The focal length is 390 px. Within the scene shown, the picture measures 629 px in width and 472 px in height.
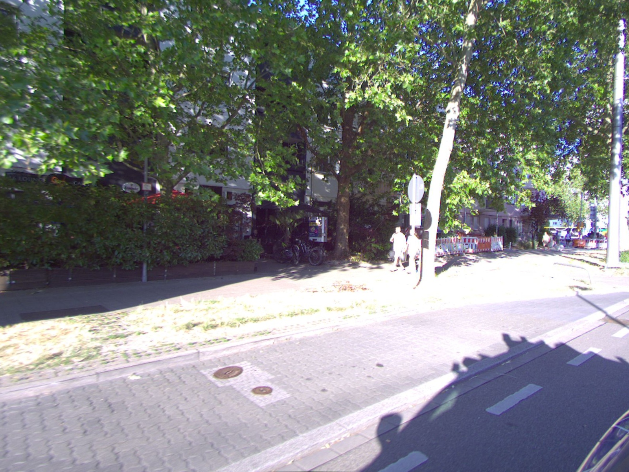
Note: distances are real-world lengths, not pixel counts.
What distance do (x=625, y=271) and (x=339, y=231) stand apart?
1088cm

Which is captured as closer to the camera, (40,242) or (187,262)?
(40,242)

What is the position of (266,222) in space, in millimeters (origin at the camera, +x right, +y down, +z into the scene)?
(-2622, -744, 21280)

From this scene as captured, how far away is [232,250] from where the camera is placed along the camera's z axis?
11.9 meters

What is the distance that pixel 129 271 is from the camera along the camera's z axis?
10270 mm

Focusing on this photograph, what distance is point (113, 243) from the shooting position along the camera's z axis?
942cm

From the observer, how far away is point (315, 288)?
922 centimetres

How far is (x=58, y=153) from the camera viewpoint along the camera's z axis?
514cm

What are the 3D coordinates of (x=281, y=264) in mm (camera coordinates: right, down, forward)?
(-1338, 1087, 15829)

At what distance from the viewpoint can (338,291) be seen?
341 inches

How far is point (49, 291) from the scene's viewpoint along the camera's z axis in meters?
8.54

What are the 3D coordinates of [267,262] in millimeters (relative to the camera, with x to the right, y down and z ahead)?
(-1971, 1065, 16154)

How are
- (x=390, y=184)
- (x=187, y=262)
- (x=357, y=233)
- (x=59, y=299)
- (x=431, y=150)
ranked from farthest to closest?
(x=357, y=233)
(x=390, y=184)
(x=431, y=150)
(x=187, y=262)
(x=59, y=299)

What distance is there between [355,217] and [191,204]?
9.53 meters

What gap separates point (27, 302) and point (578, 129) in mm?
28409

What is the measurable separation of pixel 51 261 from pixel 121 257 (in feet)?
5.05

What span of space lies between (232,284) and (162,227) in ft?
7.75

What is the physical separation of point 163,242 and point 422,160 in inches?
325

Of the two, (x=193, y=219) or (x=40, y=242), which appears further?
(x=193, y=219)

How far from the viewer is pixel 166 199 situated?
1230 cm

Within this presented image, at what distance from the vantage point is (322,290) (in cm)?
875

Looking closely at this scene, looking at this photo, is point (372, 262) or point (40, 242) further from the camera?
point (372, 262)

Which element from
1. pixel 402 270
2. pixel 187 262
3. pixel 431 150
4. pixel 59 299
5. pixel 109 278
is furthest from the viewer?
pixel 402 270
